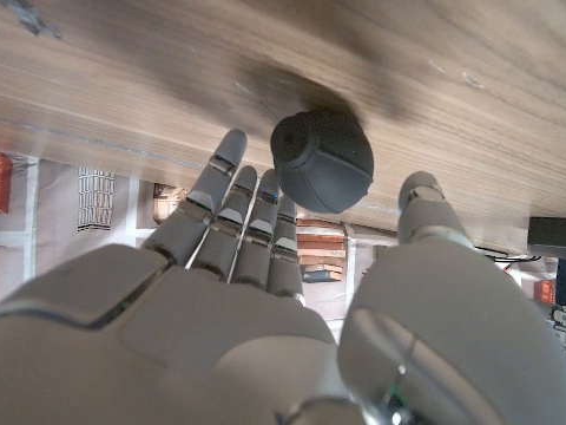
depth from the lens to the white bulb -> Not found
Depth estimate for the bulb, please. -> 11.2 cm
